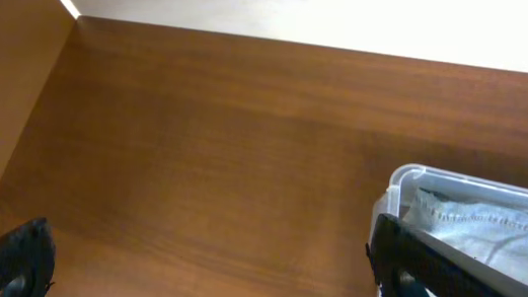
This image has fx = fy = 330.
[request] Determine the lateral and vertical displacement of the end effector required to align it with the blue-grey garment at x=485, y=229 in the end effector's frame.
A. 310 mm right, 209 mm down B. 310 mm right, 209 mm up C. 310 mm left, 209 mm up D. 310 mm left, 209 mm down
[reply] A.
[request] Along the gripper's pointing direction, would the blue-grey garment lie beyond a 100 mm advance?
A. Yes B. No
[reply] A.
